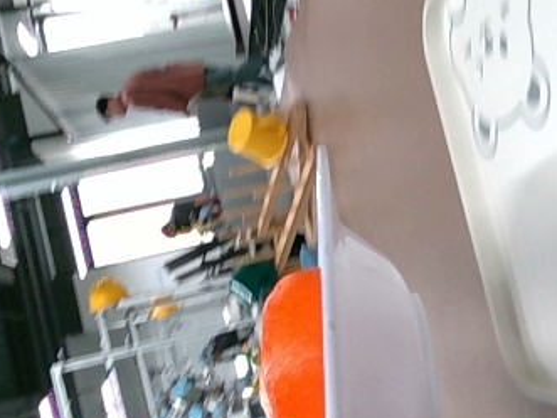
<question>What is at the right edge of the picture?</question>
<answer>A white plate or tray with an animal drawing</answer>
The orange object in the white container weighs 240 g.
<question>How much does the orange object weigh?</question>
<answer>The orange object weighs 240 g.</answer>
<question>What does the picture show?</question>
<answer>A sideways view of a brownish tabletop with a bright orange rounded object in a white container and a white plate or tray with an animal drawing, with people and equipment in a large room behind.</answer>
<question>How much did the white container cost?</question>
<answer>Can't tell from the photo</answer>
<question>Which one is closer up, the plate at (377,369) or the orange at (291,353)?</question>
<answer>plate</answer>
